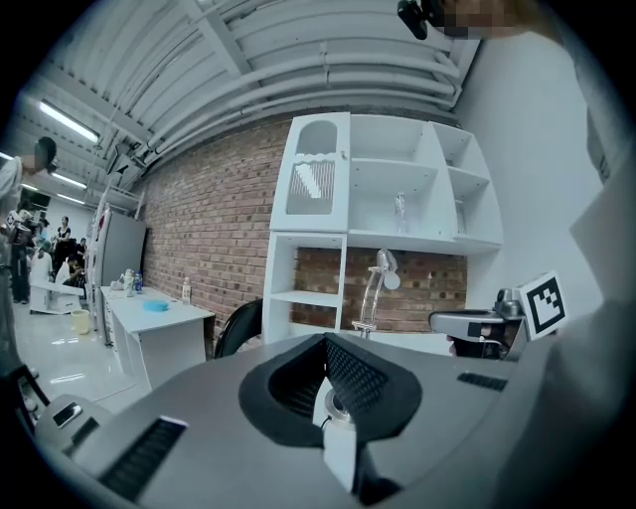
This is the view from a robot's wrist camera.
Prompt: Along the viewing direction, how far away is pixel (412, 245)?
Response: 57.9 centimeters

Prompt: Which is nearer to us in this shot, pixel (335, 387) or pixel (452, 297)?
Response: pixel (335, 387)

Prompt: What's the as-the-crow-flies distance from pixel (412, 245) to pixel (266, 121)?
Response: 157.7 centimeters

